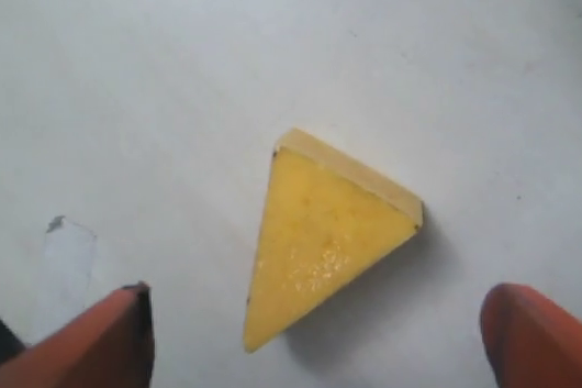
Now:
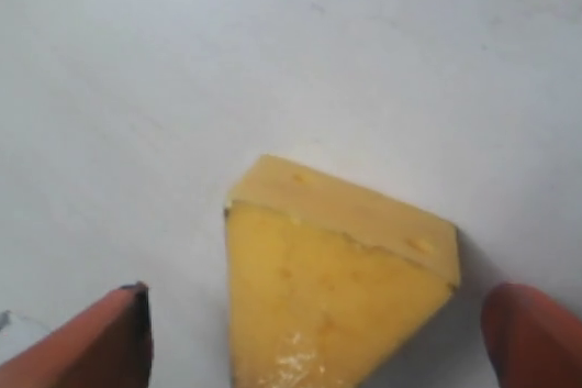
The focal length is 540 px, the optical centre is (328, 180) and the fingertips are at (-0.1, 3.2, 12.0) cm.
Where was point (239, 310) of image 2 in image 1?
[269, 222]
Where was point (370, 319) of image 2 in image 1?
[358, 242]
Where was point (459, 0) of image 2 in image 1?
[449, 47]
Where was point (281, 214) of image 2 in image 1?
[311, 161]
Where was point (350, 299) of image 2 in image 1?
[347, 226]
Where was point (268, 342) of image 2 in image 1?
[285, 247]
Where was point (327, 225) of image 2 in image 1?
[341, 174]
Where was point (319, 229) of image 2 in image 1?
[335, 175]
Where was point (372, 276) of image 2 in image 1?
[364, 213]
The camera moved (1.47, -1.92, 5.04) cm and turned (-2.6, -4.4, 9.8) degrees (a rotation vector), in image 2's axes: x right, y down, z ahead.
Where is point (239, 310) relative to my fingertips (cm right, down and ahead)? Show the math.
Same point in image 1: (269, 222)
Lens distortion: small
Without the rotation = (269, 222) rotated by (2.6, 4.4, -9.8) degrees = (316, 203)
Disparity in y = 203 - 310 = -107 px
Pixels from centre = 203 - 180 = 23 px
Depth = (focal length * move down - pixels from centre * move ahead) / disparity = (540 * (-1.92) - 23 * 5.04) / (-107) = (-1036.8 - 115.92) / (-107) = -1152.72 / (-107) = 10.8 cm
Right of the camera = (x - centre x) * depth / focal length = (239 - 328) * 10.8 / 540 = -1.8 cm
Down from the camera = (y - centre y) * depth / focal length = (310 - 180) * 10.8 / 540 = 2.6 cm
From the fingertips = (right, down, depth) - fingertips = (-1.8, 2.6, 10.8) - (-0.1, 3.2, 12.0) = (-1.7, -0.6, -1.2) cm
Between the fingers? yes
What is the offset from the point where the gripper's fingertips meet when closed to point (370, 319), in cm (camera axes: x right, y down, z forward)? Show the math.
Same point in image 1: (358, 242)
Lens distortion: small
Without the rotation = (358, 242) rotated by (2.6, 4.4, -9.8) degrees = (408, 208)
Disparity in y = 208 - 319 = -111 px
Pixels from centre = 208 - 180 = 28 px
Depth = (focal length * move down - pixels from centre * move ahead) / disparity = (540 * (-1.92) - 28 * 5.04) / (-111) = (-1036.8 - 141.12) / (-111) = -1177.92 / (-111) = 10.6 cm
Right of the camera = (x - centre x) * depth / focal length = (370 - 328) * 10.6 / 540 = 0.8 cm
Down from the camera = (y - centre y) * depth / focal length = (319 - 180) * 10.6 / 540 = 2.7 cm
From the fingertips = (right, down, depth) - fingertips = (0.8, 2.7, 10.6) - (-0.1, 3.2, 12.0) = (0.9, -0.5, -1.4) cm
Between the fingers? yes
